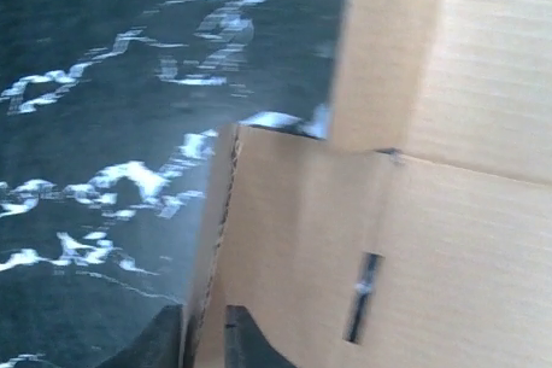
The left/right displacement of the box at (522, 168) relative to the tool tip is 9.0 centimeters right.
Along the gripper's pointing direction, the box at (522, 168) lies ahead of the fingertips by 2.8 centimeters.
